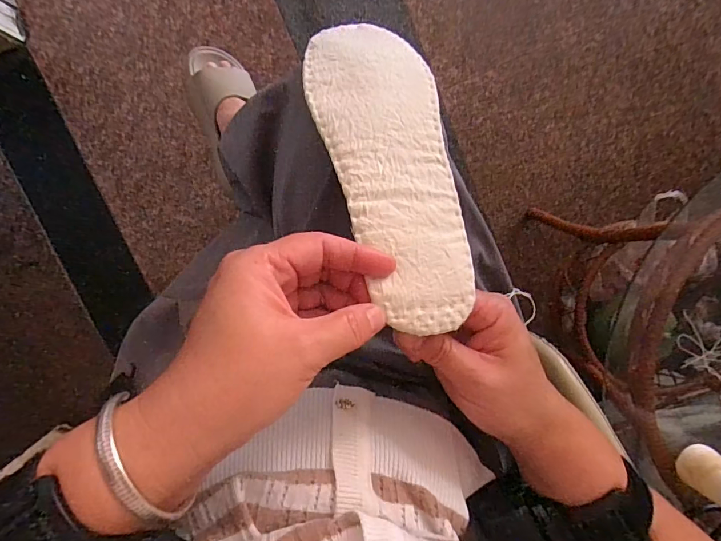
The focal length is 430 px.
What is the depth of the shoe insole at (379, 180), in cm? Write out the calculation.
Opposite edges: (349, 25), (449, 332)
Actual span: about 19.7 cm
Span in the image = sqrt((449 - 349)^2 + (332 - 25)^2) = 323 px
Distance from the camera = focal length * actual span / span in the image = 430 * 19.7 / 323 = 26.2 cm
